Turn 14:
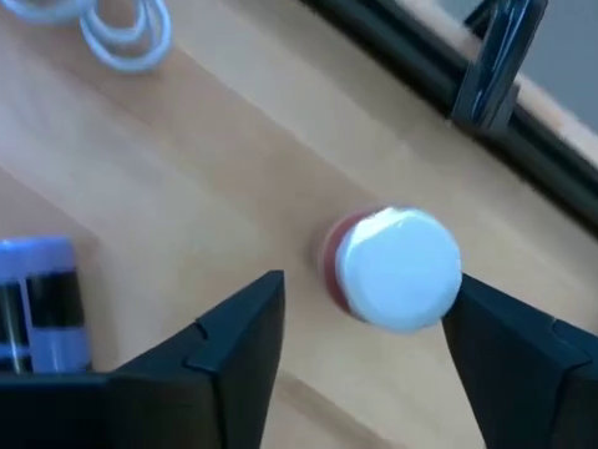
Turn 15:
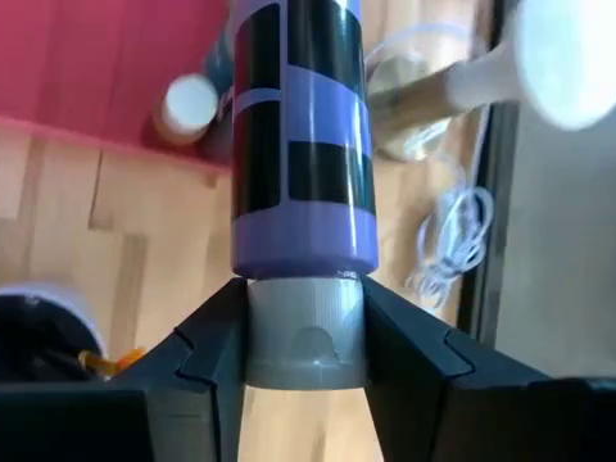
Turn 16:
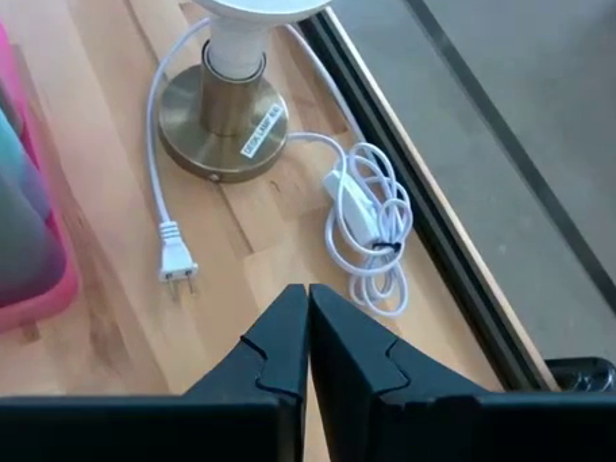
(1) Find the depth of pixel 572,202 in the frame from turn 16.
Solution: 1620 mm
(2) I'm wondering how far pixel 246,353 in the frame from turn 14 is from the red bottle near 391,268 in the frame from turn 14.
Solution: 34 mm
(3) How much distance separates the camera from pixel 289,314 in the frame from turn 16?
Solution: 85 mm
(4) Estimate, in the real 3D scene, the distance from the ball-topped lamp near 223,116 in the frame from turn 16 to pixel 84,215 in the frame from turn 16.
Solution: 116 mm
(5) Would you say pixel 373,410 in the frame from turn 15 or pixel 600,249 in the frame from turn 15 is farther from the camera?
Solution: pixel 600,249 in the frame from turn 15
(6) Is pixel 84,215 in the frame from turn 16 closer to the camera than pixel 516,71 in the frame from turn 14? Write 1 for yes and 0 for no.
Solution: 0
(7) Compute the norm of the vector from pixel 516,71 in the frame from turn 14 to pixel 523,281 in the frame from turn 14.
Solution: 98 mm
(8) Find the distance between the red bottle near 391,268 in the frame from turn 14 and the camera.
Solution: 84 mm
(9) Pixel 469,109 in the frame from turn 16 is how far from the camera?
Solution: 1656 mm
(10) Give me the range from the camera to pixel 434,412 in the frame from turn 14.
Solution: 186 mm
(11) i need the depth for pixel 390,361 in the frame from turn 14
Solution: 186 mm
